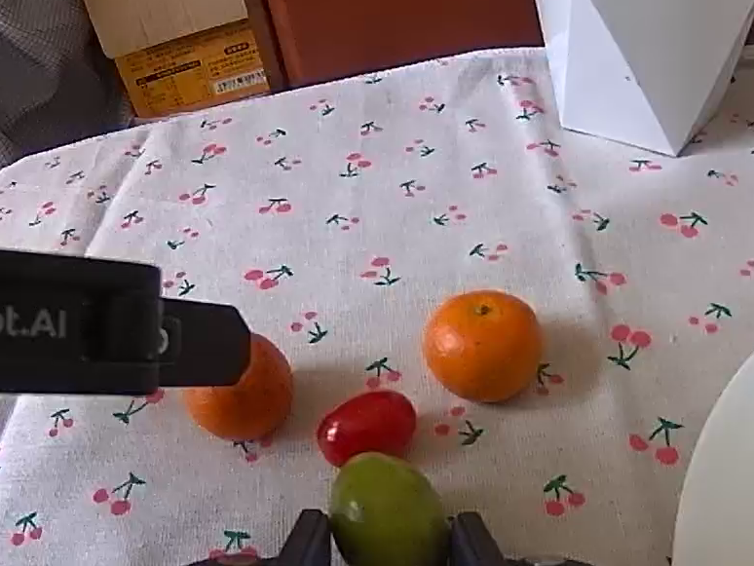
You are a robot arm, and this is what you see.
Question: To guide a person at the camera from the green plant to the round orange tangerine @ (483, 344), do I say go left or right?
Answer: left

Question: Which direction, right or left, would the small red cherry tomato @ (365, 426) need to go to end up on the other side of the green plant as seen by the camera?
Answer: right

